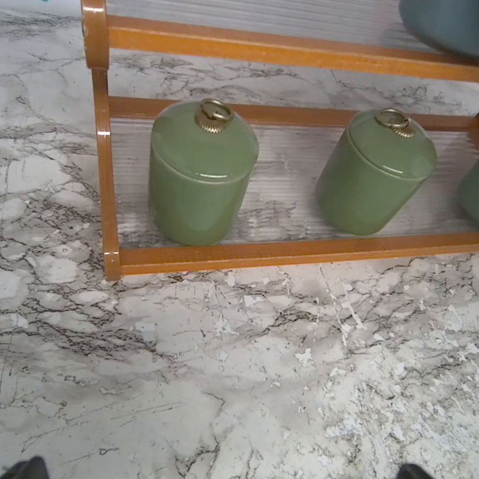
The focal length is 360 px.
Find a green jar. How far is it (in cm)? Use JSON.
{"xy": [382, 160], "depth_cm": 27.3}
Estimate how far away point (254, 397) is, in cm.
26.2
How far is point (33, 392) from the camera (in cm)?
23.5
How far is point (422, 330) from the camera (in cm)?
31.9
